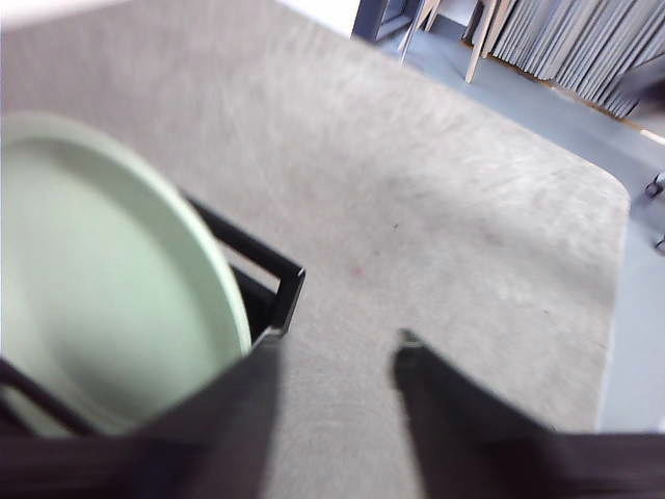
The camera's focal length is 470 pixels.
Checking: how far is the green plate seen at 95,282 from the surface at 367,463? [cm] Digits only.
22.0
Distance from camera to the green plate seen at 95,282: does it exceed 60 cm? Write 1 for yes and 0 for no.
0
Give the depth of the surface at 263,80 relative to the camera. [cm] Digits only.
66.0
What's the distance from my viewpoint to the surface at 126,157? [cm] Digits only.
22.4
